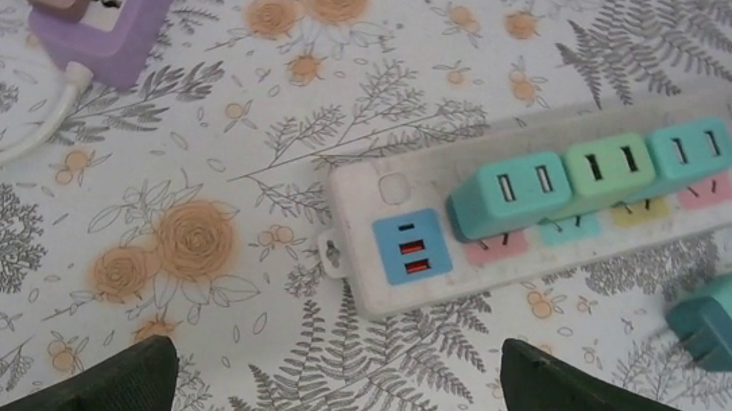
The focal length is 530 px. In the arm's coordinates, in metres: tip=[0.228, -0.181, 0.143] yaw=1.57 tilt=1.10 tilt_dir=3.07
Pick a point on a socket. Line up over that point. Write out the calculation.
Socket: at (113, 38)
Where the gripper would land: (306, 374)
Gap right in the picture: about -0.103 m
Gap up in the picture: about 0.166 m
Picture right, in the arm's axes = (cos(yaw), sin(yaw)) = (cos(1.57), sin(1.57)) = (0.001, 1.000)
Picture up, in the arm's axes = (-sin(yaw), cos(yaw)) = (-1.000, 0.001)
Move = gap right * picture right + gap up * picture up = -0.103 * (0.001, 1.000) + 0.166 * (-1.000, 0.001) = (-0.166, -0.103) m
Goal = tip + move = (0.228, -0.181) + (-0.166, -0.103) = (0.062, -0.284) m
Distance to move = sqrt((-0.166)^2 + (-0.103)^2) = 0.195 m
Already lined up (within 0.02 m)? 0.195 >= 0.02, so no
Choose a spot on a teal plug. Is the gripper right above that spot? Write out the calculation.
Teal plug: at (719, 324)
Where the gripper would land: (306, 374)
Gap right in the picture: about 0.217 m
Gap up in the picture: about 0.026 m
Picture right, in the arm's axes = (cos(yaw), sin(yaw)) = (cos(1.57), sin(1.57)) = (0.001, 1.000)
Picture up, in the arm's axes = (-sin(yaw), cos(yaw)) = (-1.000, 0.001)
Move = gap right * picture right + gap up * picture up = 0.217 * (0.001, 1.000) + 0.026 * (-1.000, 0.001) = (-0.026, 0.217) m
Goal = tip + move = (0.228, -0.181) + (-0.026, 0.217) = (0.202, 0.036) m
Distance to move = sqrt((-0.026)^2 + 0.217^2) = 0.219 m
Lined up (within 0.02 m)? 0.219 >= 0.02, so no
